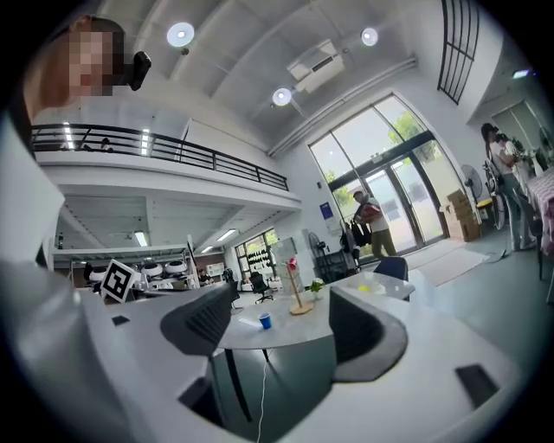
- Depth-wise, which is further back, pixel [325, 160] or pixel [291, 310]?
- Pixel [325, 160] is further.
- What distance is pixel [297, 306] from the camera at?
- 2.6 ft.
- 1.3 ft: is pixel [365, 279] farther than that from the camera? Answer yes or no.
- yes
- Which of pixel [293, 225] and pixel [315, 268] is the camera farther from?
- That would be pixel [293, 225].
